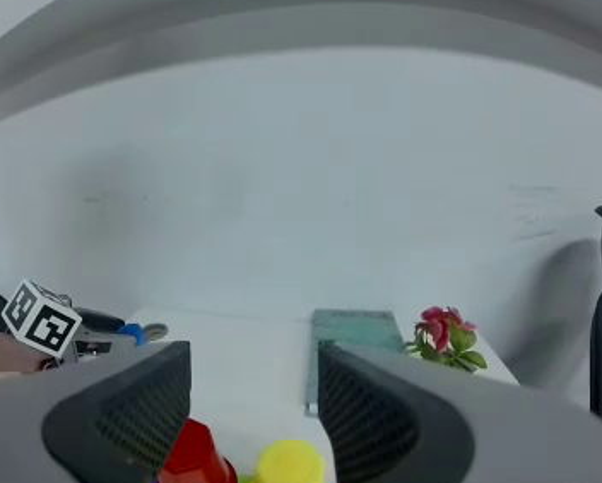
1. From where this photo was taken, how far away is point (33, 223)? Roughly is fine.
0.54 m.
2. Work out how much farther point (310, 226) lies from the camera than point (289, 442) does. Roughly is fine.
That's about 0.35 m.
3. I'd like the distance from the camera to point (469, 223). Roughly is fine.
Point (469, 223) sits about 0.51 m away.
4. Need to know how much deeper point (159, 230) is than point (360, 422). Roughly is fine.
Roughly 0.45 m farther from the camera.
